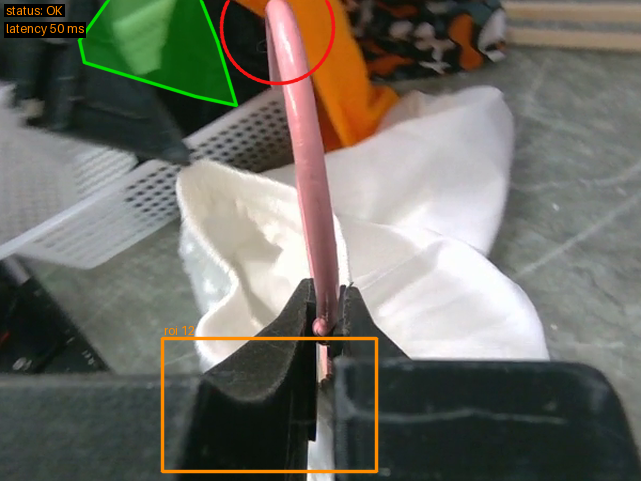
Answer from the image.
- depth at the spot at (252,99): 40.3 centimetres.
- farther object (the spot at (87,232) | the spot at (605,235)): The spot at (87,232).
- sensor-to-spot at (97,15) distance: 27.7 centimetres.
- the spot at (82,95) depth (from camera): 28.5 centimetres.
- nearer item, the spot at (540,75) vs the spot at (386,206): The spot at (386,206).
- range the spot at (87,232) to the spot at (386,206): 27.8 centimetres.
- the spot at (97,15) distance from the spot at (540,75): 40.4 centimetres.
